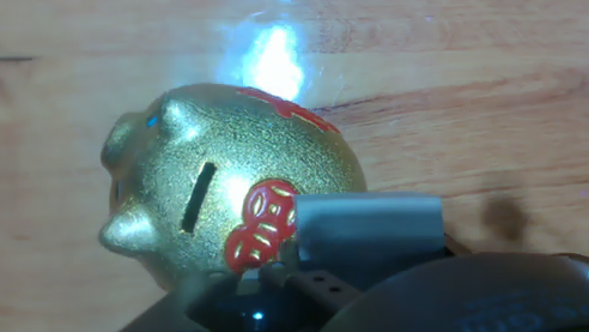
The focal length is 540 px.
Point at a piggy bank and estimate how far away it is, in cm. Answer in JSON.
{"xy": [212, 158], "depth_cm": 27.1}
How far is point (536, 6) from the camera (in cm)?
38.5
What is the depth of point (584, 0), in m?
0.383
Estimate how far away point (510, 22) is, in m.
0.385
